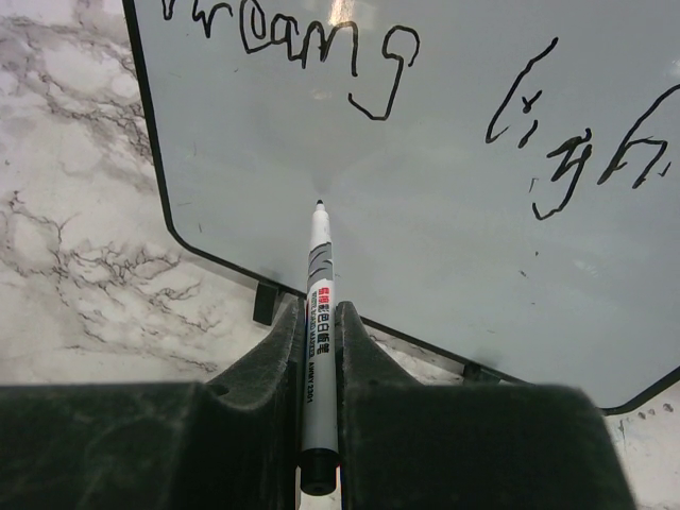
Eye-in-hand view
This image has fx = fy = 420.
### How far from the camera would you say point x=109, y=292 is?
a) 285mm
b) 913mm
c) 1635mm
d) 510mm
a

### How far off is point x=537, y=441 from whoever took this picture?
a) 31mm
b) 16mm
c) 62mm
a

### What is the depth value of point x=353, y=126?
a) 315mm
b) 178mm
b

### Depth reading at point x=556, y=358?
a) 419mm
b) 222mm
b

### Please report the distance between the lens and point x=228, y=294.
a) 596mm
b) 287mm
b

